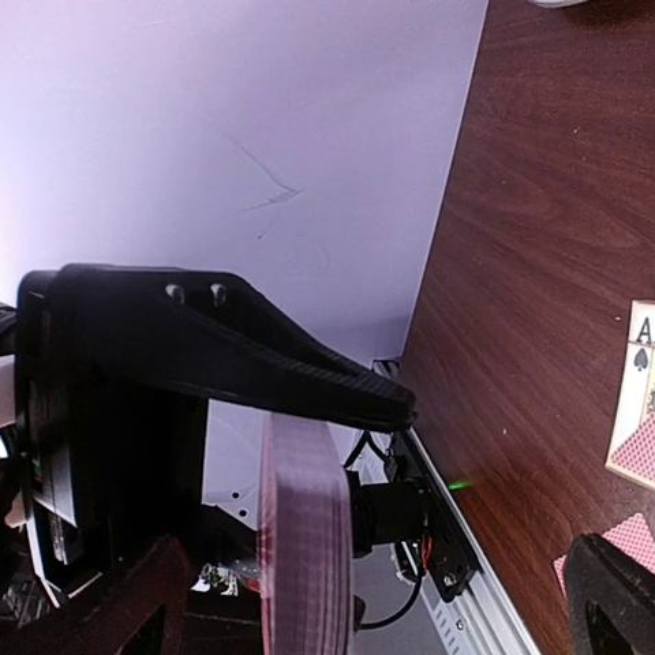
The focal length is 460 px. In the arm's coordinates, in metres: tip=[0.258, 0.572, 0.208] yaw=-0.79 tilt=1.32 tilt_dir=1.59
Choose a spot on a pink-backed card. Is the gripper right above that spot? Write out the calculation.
Pink-backed card: pixel (632, 538)
Going straight down, the gripper lands at: (376, 572)
Gap right in the image ≈ -0.084 m (measured in the arm's xy plane; from this camera angle, the point appears right of the landing spot)
Gap up in the image ≈ -0.028 m (measured in the arm's xy plane; from this camera angle, the point appears above the landing spot)
Image right, in the arm's axes = (cos(yaw), sin(yaw)) = (cos(-0.79), sin(-0.79)) = (0.704, -0.710)
Image up, in the arm's axes = (-sin(yaw), cos(yaw)) = (0.710, 0.704)
Move = gap right × image right + gap up × image up = -0.084 × (0.704, -0.710) + (-0.028) × (0.710, 0.704) = (-0.079, 0.040) m
Target = tip + move = (0.258, 0.572) + (-0.079, 0.040) = (0.179, 0.612) m
Distance to move = √((-0.079)² + 0.040²) = 0.089 m
Lined up (within 0.02 m)? 0.089 ≥ 0.02, so no
